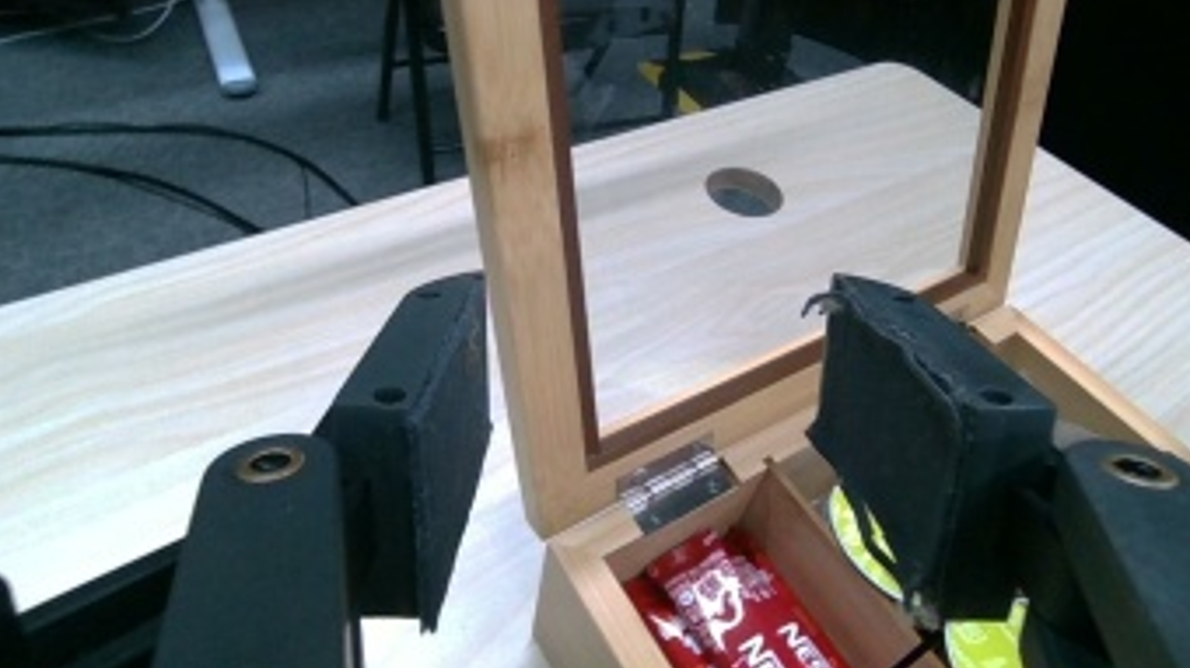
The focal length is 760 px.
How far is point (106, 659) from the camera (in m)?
0.060
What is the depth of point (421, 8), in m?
1.073
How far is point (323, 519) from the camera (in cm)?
6.1
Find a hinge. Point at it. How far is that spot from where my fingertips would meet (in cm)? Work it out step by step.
Where the fingertips would meet: at (660, 347), depth ≈ 11.4 cm
Hinge: at (684, 480), depth ≈ 24.7 cm
Forward = object depth - fingertip depth = 24.7 - 11.4 = 13.3 cm
Right of the fingertips ≈ 1.9 cm
Down from the fingertips ≈ 5.2 cm
Distance = √(forward² + right² + down²) = √(13.3² + 1.9² + 5.2²) = 14.4 cm
